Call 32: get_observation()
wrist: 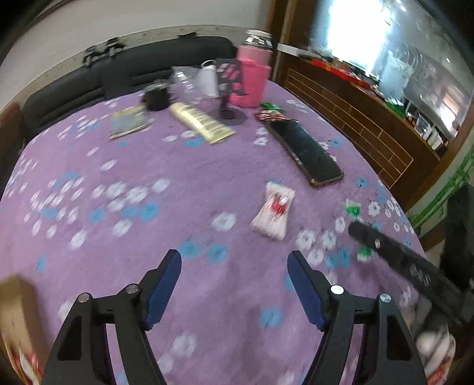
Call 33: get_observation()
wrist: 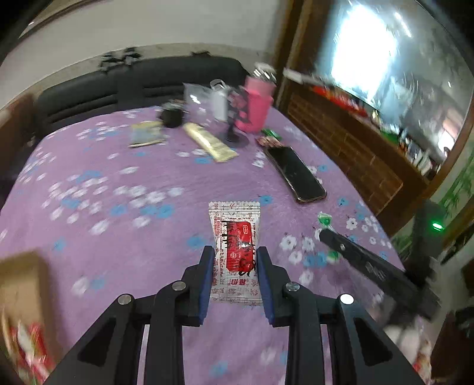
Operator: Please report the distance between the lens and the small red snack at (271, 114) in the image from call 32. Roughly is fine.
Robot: 0.32 metres
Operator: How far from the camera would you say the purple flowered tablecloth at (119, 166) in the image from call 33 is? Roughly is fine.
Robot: 0.30 metres
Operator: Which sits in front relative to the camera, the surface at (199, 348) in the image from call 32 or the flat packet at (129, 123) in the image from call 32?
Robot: the surface at (199, 348) in the image from call 32
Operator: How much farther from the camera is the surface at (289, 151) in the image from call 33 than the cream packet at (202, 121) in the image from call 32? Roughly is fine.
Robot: 0.10 metres
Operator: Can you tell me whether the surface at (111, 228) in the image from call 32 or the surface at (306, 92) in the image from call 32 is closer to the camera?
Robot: the surface at (111, 228) in the image from call 32
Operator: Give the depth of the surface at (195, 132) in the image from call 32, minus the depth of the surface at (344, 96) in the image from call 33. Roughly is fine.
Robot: -0.51 metres
